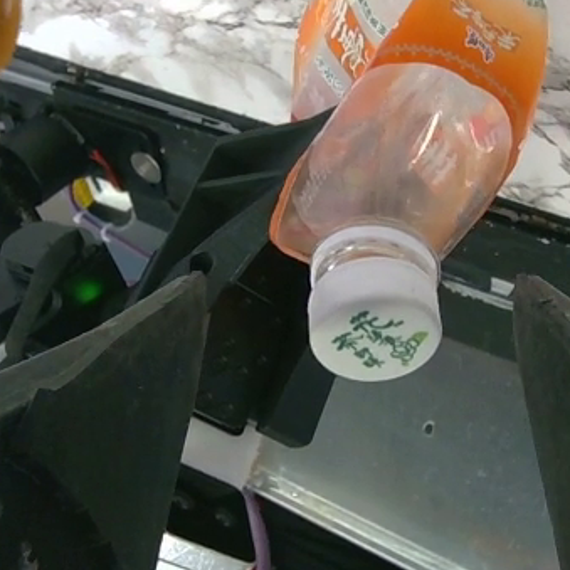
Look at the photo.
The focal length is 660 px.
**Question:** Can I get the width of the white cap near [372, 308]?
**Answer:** Just about 2.8 centimetres.

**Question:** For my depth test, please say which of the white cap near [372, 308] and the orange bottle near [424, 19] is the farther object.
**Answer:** The orange bottle, by depth.

